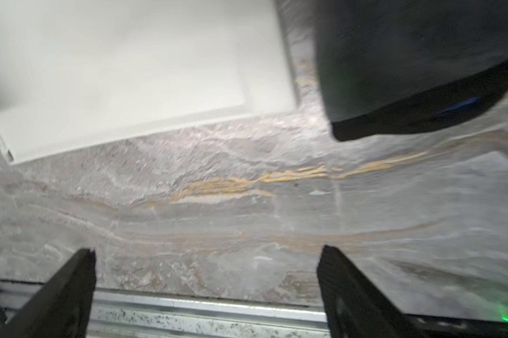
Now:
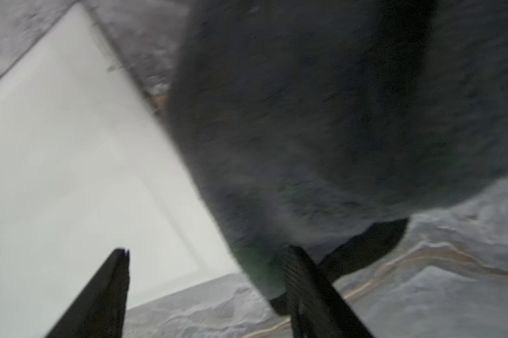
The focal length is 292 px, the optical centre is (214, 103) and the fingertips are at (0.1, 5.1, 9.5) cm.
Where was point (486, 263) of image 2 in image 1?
out of view
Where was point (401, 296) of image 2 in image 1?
[448, 174]
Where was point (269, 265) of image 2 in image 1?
[358, 84]
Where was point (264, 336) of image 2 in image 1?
[292, 180]
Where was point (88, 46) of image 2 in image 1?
out of view
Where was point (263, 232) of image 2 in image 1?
[363, 52]
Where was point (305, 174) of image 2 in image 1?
out of view
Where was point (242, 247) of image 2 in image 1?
[337, 60]
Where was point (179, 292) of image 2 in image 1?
[219, 122]
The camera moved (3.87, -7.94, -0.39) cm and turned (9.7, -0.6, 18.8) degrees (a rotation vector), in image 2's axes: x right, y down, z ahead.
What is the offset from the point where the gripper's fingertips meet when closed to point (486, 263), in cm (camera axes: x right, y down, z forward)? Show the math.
Same point in image 1: out of view, so can't triangulate
Depth by eye ≈ 14.3 cm
Right of the camera ≈ 13.4 cm
Down from the camera ≈ 7.4 cm
Offset = (right, down, depth) - fingertips = (13.4, 7.4, 14.3) - (0.1, 5.1, 9.5) = (13.3, 2.3, 4.8) cm
If I closed now, would that point be between the fingertips? no
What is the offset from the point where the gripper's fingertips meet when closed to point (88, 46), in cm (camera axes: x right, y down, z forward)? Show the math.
Same point in image 1: out of view, so can't triangulate
Depth by eye ≈ 14.9 cm
Right of the camera ≈ -6.4 cm
Down from the camera ≈ -2.7 cm
Offset = (right, down, depth) - fingertips = (-6.4, -2.7, 14.9) - (0.1, 5.1, 9.5) = (-6.5, -7.8, 5.4) cm
If I closed now, would that point be between the fingertips? no
